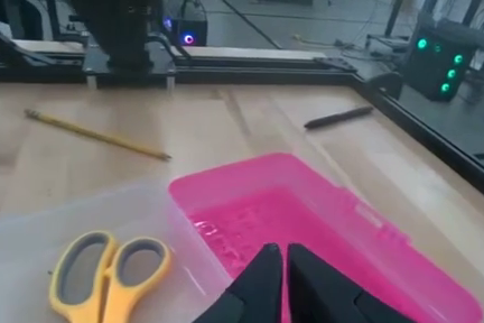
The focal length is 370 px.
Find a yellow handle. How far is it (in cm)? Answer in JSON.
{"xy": [126, 295], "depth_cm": 22.7}
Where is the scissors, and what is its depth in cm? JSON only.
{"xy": [99, 314], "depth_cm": 21.8}
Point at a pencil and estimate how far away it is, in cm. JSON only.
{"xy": [44, 118], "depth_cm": 41.3}
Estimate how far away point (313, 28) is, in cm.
405.0
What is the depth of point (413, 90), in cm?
341.1
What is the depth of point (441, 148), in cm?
46.3
